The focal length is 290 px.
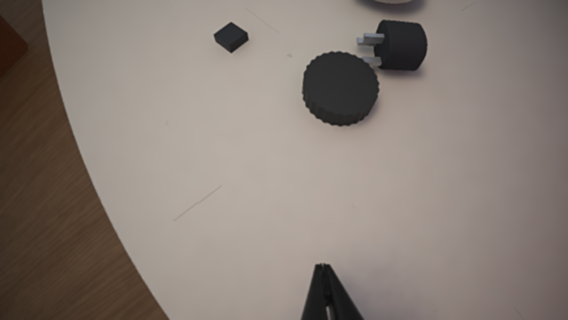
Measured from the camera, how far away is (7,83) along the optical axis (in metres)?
1.213

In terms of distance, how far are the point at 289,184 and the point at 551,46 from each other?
1.389ft

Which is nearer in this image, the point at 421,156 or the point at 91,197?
the point at 421,156

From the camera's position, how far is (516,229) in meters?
0.189

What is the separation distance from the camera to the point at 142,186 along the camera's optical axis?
0.678ft

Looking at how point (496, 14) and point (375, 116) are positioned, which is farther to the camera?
point (496, 14)

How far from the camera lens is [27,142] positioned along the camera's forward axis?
107.0 cm

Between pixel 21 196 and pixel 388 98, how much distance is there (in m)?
1.573

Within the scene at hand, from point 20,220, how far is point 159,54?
4.543 feet

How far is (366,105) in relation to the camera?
20.5 cm

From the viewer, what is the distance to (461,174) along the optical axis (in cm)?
20.6

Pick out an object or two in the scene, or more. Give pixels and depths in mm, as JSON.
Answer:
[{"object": "block", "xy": [231, 36], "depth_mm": 237}, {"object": "cap", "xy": [339, 88], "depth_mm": 209}, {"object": "plug", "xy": [396, 45], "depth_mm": 201}]

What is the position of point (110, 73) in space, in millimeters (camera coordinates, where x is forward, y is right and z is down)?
(243, -174, -87)

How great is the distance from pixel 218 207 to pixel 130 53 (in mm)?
185

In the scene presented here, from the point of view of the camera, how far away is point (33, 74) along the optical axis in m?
1.215

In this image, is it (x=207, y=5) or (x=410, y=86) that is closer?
(x=410, y=86)

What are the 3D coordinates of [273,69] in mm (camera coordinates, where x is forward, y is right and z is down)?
(238, -9, -77)

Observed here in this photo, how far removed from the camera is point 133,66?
24.4 cm
